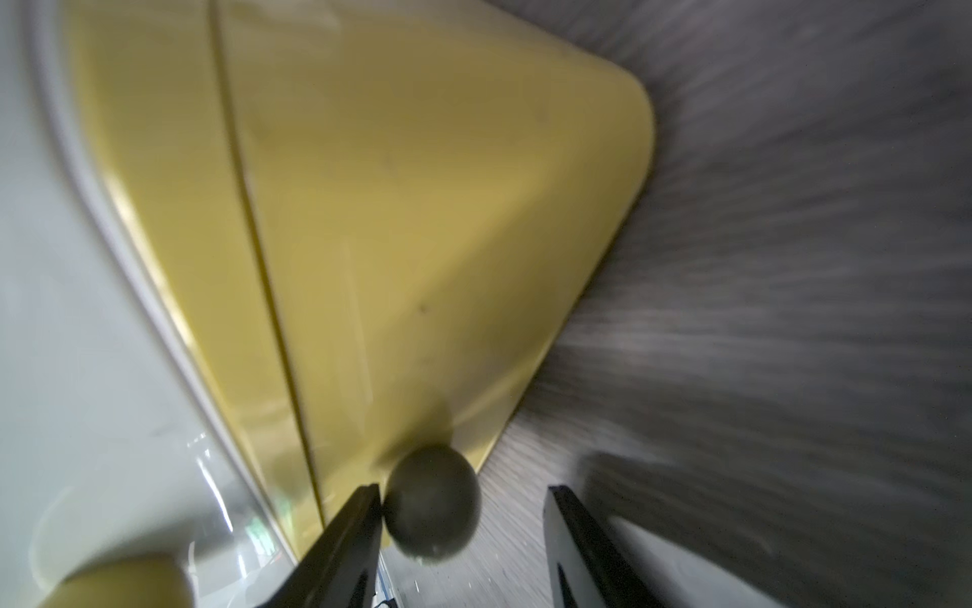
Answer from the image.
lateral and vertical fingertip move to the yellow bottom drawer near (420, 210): Left: 0.7 cm / up: 7.8 cm
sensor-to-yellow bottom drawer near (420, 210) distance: 4.6 cm
